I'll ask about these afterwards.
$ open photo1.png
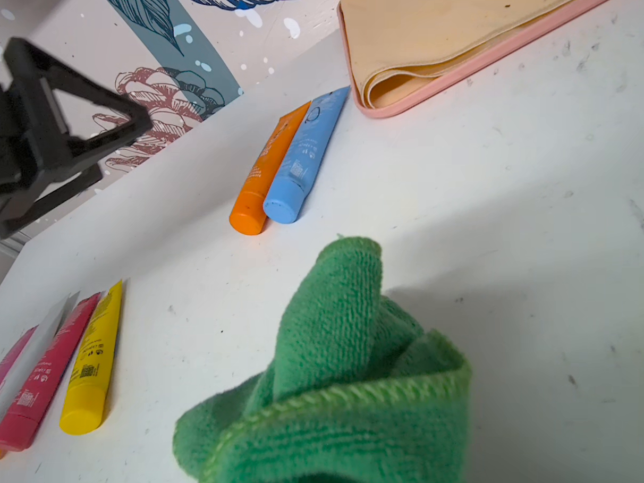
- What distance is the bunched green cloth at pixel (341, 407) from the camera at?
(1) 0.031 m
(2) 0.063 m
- 2
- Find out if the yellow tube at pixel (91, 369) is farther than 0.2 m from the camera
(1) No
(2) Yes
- 2
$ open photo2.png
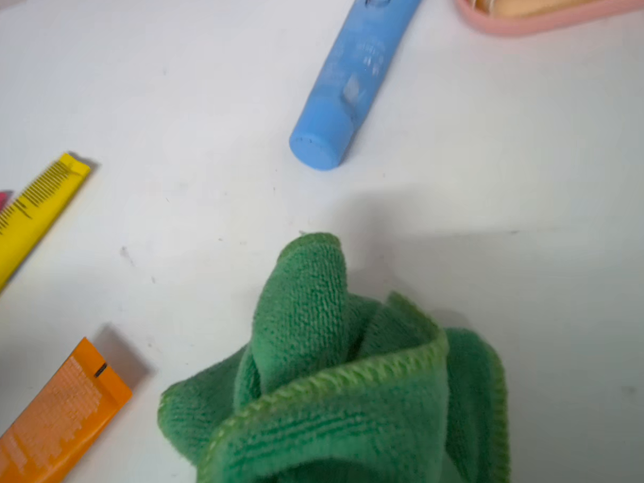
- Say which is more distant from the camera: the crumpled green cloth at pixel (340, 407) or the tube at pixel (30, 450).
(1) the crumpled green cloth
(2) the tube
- 2
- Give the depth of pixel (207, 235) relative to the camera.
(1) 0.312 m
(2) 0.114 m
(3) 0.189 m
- 3
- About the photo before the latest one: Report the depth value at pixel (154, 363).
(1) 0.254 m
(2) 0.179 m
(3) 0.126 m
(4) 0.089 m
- 1
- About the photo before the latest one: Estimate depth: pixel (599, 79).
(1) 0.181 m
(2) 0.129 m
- 1
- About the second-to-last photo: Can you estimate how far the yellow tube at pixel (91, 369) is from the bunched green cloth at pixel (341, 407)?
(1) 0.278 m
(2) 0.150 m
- 1
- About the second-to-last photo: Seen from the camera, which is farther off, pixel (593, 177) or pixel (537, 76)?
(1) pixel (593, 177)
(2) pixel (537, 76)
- 2
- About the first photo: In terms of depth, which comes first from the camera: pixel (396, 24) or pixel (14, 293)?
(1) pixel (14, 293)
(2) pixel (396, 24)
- 2
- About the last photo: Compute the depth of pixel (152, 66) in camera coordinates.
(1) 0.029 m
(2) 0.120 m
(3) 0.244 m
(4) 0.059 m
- 3
